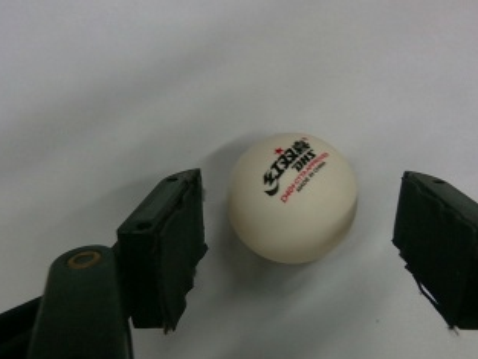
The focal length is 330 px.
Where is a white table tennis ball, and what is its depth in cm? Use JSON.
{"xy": [293, 187], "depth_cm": 8.4}
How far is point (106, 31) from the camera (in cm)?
12.3
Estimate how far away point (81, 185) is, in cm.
11.5
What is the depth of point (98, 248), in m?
0.066
